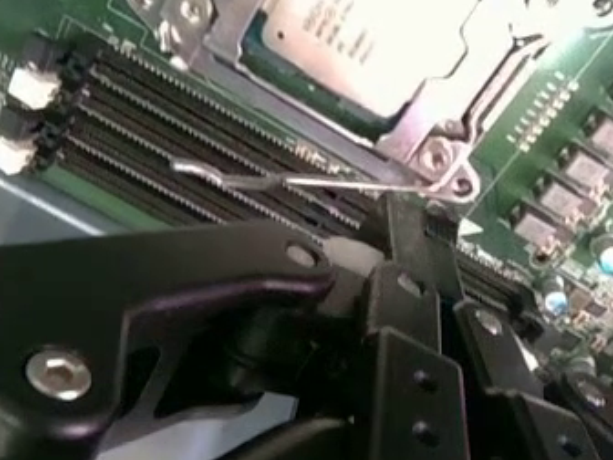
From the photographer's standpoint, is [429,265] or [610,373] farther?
[610,373]

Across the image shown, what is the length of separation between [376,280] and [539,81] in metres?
0.090

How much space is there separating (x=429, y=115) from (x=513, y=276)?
5.8 centimetres

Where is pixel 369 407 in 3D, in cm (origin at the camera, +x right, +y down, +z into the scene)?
(0.7, 2.1, 8.4)

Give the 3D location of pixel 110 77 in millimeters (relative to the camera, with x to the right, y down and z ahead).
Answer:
(-50, -39, 190)

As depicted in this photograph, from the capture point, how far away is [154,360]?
93 millimetres

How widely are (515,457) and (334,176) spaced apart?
0.117 metres

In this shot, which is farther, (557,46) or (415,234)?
(557,46)

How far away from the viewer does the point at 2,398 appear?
2.62 inches

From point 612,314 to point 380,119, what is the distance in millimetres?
93

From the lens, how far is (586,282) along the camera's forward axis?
0.671ft

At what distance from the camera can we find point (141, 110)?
19.4cm

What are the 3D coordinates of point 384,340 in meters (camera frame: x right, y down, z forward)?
(0.011, 0.015, 0.097)

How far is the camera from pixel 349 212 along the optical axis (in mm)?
201

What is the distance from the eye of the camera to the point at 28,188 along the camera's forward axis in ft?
0.677

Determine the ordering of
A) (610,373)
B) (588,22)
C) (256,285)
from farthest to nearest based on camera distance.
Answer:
(610,373) → (588,22) → (256,285)

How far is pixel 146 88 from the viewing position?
0.190 m

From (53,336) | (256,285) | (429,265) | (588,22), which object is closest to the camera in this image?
(53,336)

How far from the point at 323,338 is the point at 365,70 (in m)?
0.086

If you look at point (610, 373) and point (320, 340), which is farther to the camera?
point (610, 373)

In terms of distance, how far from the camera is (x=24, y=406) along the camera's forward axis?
0.219 feet

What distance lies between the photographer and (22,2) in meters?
0.187

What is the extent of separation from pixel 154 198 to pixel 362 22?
0.250 feet
